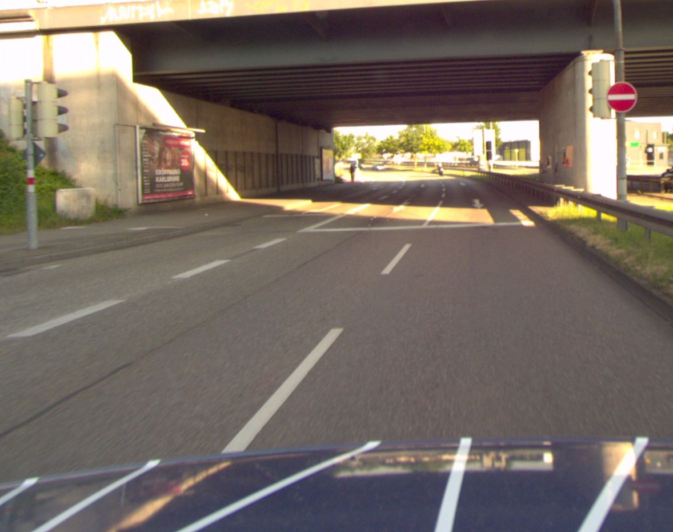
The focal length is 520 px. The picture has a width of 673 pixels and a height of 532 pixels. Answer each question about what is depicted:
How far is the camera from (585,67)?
45.2 feet

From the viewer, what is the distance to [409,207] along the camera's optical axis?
21.7 meters

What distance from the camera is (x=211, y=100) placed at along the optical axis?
2560 cm

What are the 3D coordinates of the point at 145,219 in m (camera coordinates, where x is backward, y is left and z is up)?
(-19.65, 6.10, 1.72)

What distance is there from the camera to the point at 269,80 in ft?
67.9

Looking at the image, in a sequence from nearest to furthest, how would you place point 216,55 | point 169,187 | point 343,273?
point 343,273
point 216,55
point 169,187

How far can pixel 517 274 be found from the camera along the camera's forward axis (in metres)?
7.81

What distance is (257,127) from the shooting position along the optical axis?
2990 cm

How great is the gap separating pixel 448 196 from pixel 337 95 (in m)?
7.81

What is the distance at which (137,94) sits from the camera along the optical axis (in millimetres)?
19672

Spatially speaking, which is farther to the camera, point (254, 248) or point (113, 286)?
point (254, 248)

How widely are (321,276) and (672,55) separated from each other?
1386 centimetres

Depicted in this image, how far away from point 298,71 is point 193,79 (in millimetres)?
4221

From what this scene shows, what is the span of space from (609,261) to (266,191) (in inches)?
1011

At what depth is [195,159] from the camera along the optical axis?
23.6 meters

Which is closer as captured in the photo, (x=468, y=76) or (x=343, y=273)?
(x=343, y=273)

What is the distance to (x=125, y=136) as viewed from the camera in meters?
19.2

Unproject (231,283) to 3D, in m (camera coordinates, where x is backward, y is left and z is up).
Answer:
(-9.07, 1.53, -0.22)

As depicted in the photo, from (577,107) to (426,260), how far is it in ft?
28.5

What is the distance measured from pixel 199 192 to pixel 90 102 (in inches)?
245

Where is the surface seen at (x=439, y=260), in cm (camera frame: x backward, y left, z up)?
(-960, -193, 8)

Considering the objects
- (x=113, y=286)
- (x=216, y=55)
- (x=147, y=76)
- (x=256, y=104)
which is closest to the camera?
(x=113, y=286)

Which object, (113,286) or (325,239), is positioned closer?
(113,286)
